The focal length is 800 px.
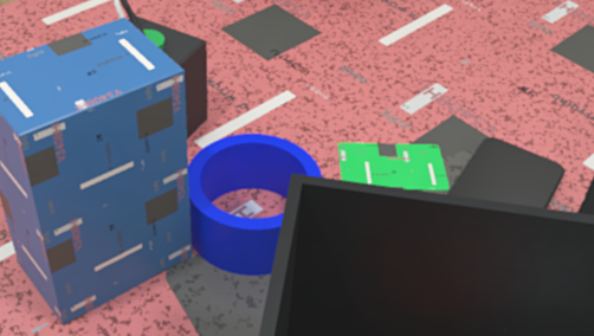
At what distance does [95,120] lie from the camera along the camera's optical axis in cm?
43.4

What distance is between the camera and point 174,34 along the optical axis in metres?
0.624

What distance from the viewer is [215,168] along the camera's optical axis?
23.18 inches

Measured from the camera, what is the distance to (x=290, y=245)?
0.357 meters

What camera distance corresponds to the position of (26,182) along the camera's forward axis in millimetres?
436

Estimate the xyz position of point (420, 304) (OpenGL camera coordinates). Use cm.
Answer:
(6.8, -7.5, -43.7)

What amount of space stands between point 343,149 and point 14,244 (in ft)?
0.878

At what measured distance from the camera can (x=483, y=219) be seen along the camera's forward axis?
0.387 m

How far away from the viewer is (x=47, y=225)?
45.7 cm

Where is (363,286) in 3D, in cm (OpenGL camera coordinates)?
(3.6, -6.5, -43.3)

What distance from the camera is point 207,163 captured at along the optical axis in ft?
1.886

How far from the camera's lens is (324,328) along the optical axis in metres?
0.464

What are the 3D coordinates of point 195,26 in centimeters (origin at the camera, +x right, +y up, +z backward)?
(-9.8, 13.7, -77.9)

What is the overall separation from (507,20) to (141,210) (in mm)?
484
